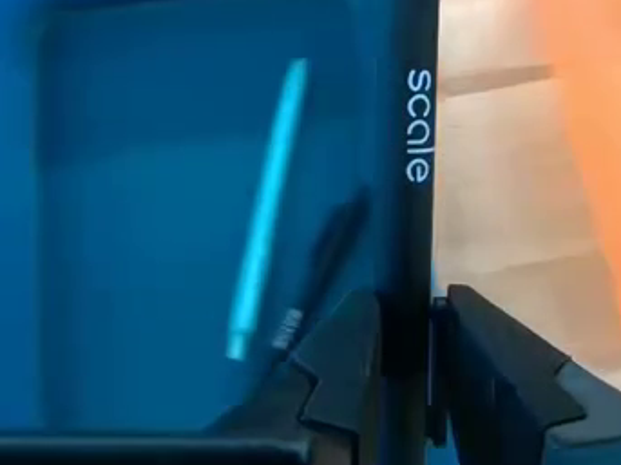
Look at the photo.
What's farther from the viewpoint: the point at (261, 256) or the black pen seen at (402, 156)?
=> The point at (261, 256) sits farther back.
How distant is the black pen seen at (402, 156) from the point at (536, 165)?
=> 8.2 in
How far off is the point at (330, 4) from the point at (487, 111)?
=> I'd say 3.9 in.
Is distance camera to the point at (487, 111) smaller than 20 in?
=> Yes
Depth of the point at (589, 214) from the viewer?
=> That's 10.6 in.
Less than 5 in from the camera: is that where the point at (536, 165) is?
=> No
